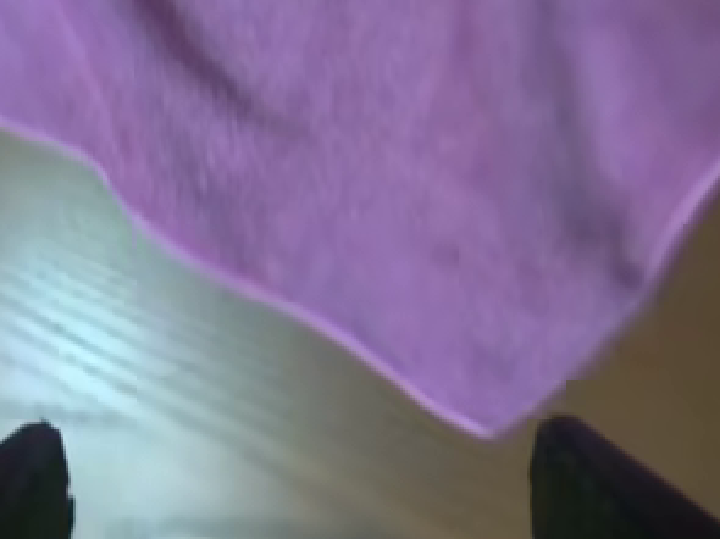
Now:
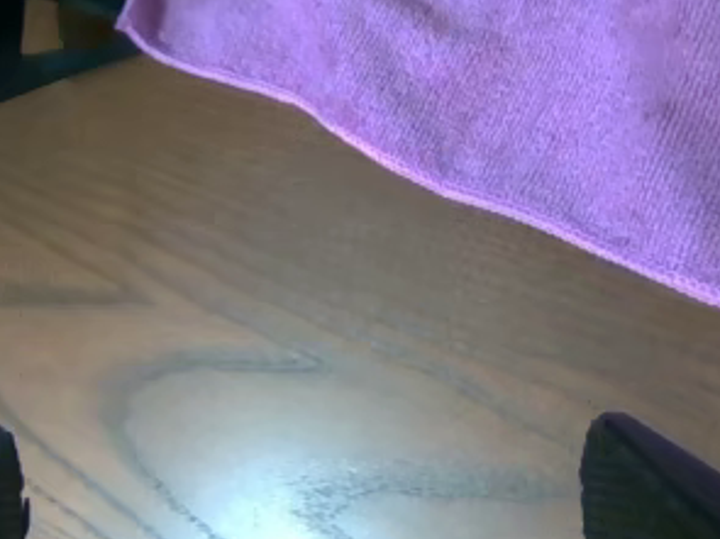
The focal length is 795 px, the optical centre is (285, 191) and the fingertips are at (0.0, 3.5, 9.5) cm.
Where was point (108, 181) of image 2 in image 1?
out of view
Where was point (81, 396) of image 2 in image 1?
out of view
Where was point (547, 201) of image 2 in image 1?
[340, 313]
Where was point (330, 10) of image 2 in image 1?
[124, 86]
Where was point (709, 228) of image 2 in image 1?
[476, 368]
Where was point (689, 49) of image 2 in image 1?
[483, 200]
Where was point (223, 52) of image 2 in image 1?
out of view
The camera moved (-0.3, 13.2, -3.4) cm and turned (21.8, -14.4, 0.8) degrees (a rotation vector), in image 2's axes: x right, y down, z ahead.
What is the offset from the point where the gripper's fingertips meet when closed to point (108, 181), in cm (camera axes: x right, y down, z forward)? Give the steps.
In image 1: out of view, so can't triangulate
Depth ≈ 33.7 cm
Right of the camera = (x - centre x) · depth / focal length = (108 - 285) · 33.7 / 795 = -7.5 cm
Down from the camera = (y - centre y) · depth / focal length = (181 - 191) · 33.7 / 795 = -0.4 cm
From the fingertips = (right, down, depth) - fingertips = (-7.5, -0.4, 33.7) - (0.0, 3.5, 9.5) = (-7.5, -3.9, 24.2) cm
Between the fingers? no
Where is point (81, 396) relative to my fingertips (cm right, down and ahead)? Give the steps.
In image 1: out of view, so can't triangulate
Depth ≈ 32.1 cm
Right of the camera = (x - centre x) · depth / focal length = (81 - 285) · 32.1 / 795 = -8.2 cm
Down from the camera = (y - centre y) · depth / focal length = (396 - 191) · 32.1 / 795 = 8.3 cm
From the fingertips = (right, down, depth) - fingertips = (-8.2, 8.3, 32.1) - (0.0, 3.5, 9.5) = (-8.2, 4.8, 22.6) cm
Between the fingers? no
